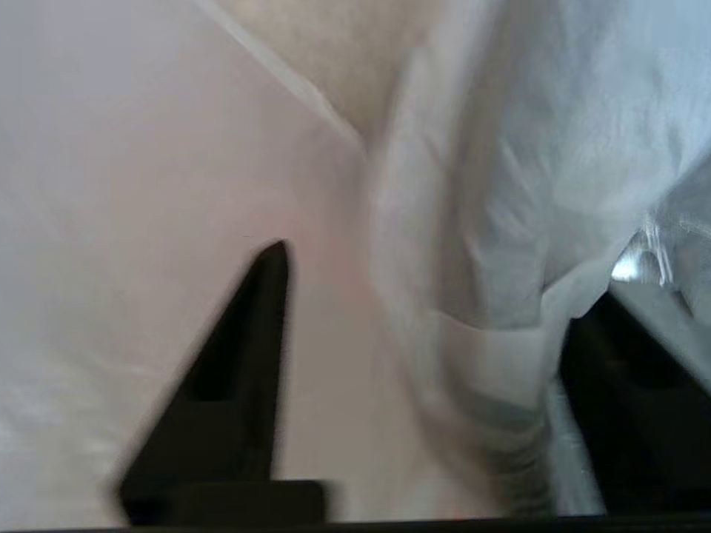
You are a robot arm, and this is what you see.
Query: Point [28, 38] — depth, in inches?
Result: It's 7.0 in away.
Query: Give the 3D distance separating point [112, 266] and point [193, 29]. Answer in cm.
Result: They're about 10.2 cm apart.
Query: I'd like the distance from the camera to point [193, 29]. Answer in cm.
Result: The depth is 19.2 cm.
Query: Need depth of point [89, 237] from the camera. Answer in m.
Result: 0.205 m, roughly.
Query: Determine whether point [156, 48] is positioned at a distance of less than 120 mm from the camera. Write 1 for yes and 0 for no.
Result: 0
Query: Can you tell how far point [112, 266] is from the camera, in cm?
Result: Its depth is about 20.7 cm.
